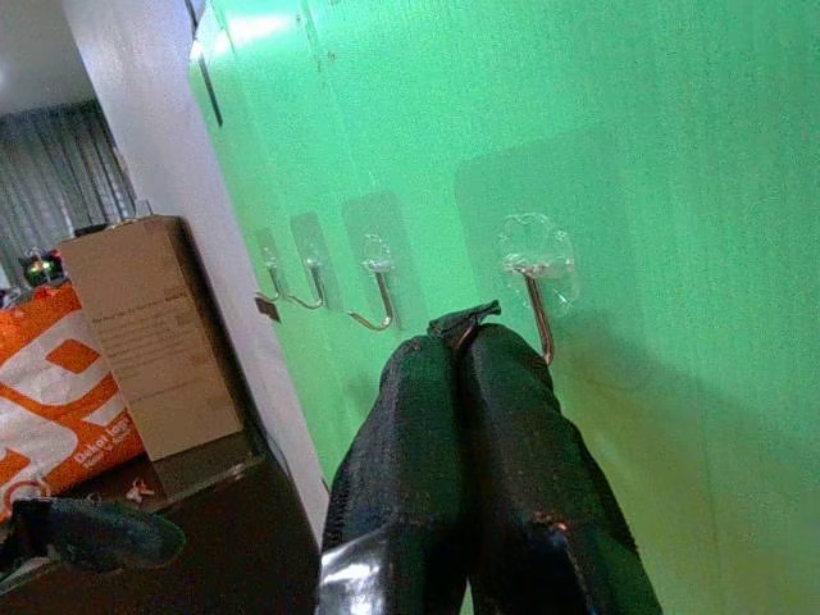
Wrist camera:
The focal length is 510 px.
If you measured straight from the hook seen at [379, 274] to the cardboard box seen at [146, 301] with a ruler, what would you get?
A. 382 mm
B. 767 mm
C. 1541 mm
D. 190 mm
B
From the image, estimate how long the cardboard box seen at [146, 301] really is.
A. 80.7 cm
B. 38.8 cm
B
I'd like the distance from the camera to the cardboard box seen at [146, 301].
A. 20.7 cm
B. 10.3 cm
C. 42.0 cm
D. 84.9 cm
D
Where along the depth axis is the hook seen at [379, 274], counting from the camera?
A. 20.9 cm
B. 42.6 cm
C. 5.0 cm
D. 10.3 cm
A
